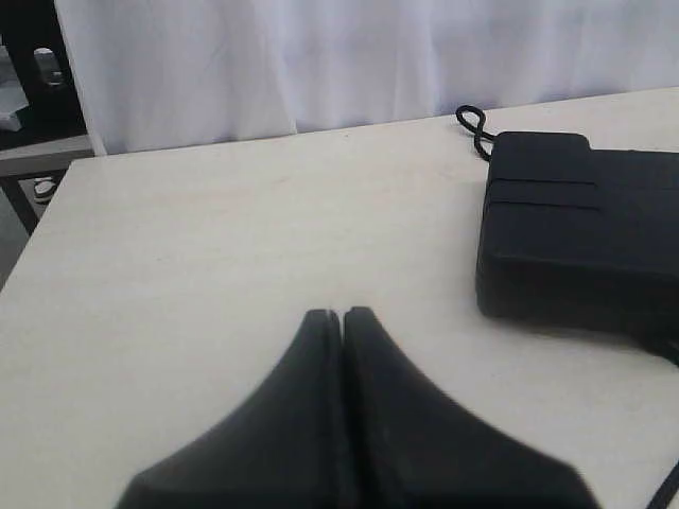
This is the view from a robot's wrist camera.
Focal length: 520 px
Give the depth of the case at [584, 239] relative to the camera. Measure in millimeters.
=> About 347 millimeters
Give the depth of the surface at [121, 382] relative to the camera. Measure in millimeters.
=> About 344 millimeters
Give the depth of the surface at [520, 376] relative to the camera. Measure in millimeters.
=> About 333 millimeters
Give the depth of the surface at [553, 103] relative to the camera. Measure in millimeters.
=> About 709 millimeters
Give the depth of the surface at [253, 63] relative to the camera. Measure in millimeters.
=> About 601 millimeters
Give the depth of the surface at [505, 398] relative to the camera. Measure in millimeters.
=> About 320 millimeters
